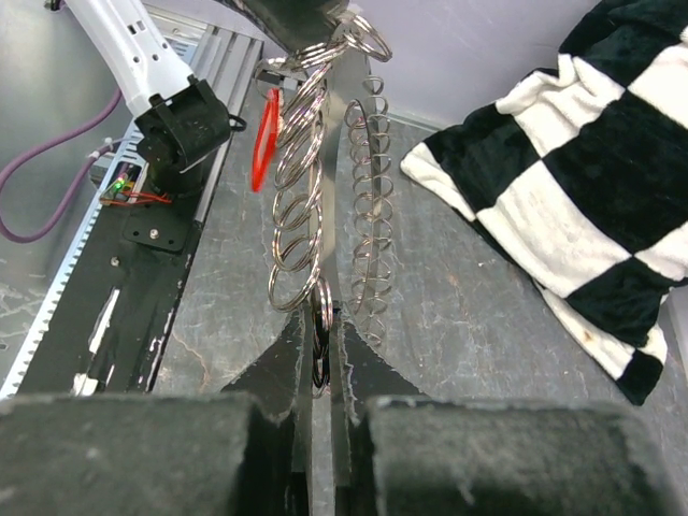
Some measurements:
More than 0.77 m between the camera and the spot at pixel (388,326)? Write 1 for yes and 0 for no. 0
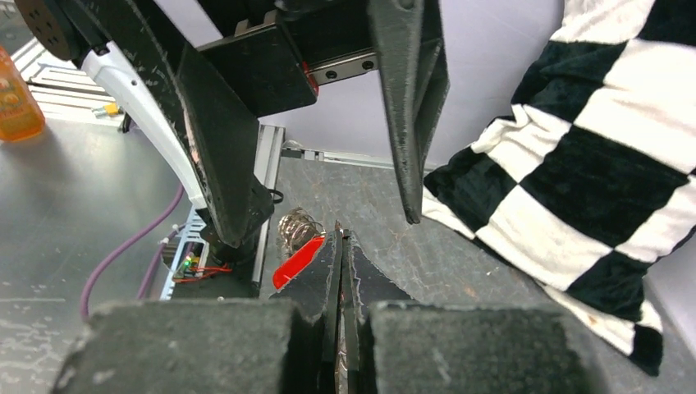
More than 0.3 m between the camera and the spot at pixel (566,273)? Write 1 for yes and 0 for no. 1
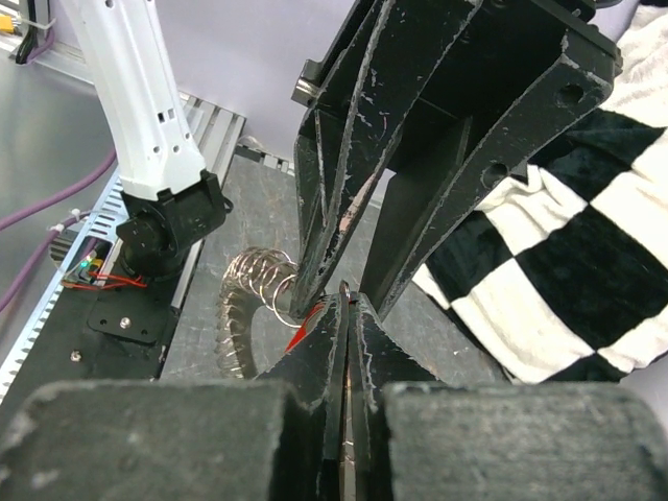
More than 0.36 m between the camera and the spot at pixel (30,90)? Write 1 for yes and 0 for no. 1
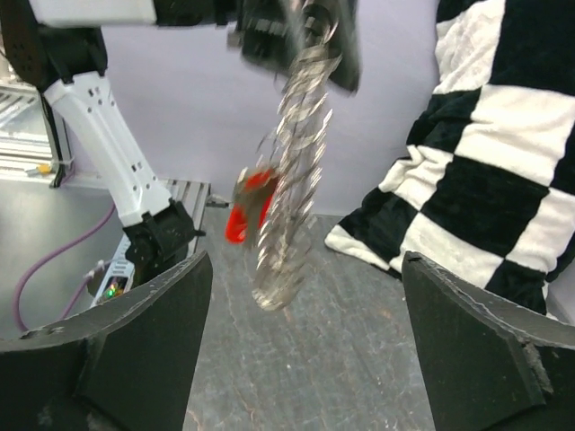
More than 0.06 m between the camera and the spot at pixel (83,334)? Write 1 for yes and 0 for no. 1
